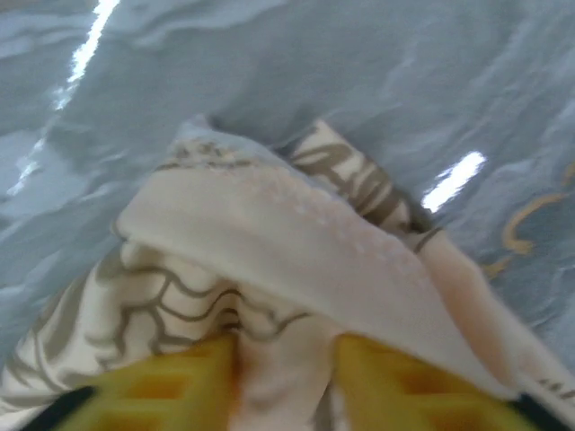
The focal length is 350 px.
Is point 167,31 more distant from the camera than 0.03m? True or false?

true

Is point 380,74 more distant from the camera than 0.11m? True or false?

false

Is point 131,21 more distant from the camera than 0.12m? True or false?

false

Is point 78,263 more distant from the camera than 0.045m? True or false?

true

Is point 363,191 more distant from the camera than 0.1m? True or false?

false

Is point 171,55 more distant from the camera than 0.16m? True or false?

false

